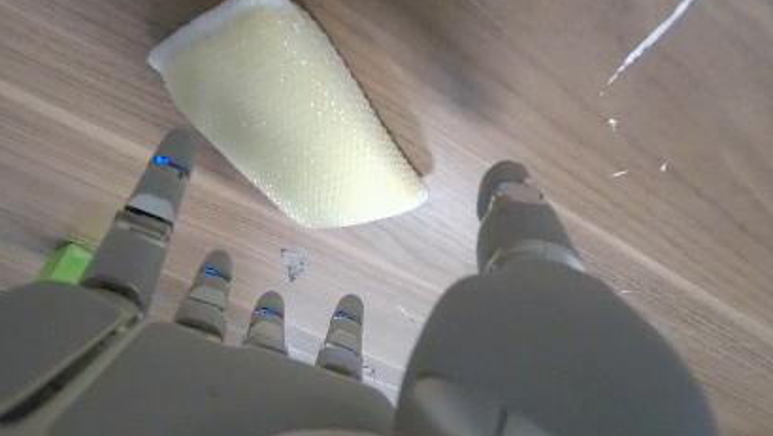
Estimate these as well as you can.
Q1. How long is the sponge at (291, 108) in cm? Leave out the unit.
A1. 9.9

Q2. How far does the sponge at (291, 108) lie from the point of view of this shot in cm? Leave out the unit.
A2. 15.3

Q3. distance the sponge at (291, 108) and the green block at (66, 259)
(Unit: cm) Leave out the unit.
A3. 31.6

